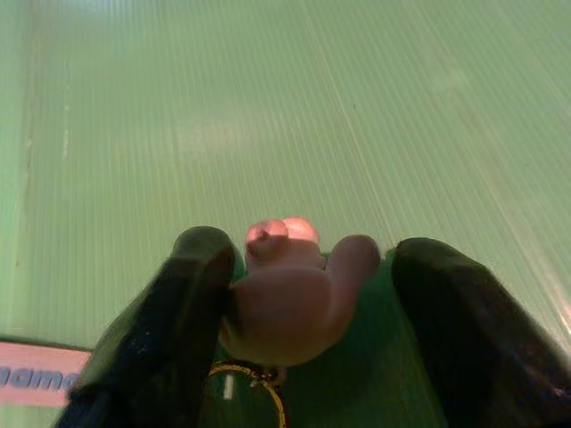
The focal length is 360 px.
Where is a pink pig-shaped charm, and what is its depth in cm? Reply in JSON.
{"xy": [292, 305], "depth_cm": 8.9}
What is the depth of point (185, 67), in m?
0.147
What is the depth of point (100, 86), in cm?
14.8
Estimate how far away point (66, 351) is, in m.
0.106
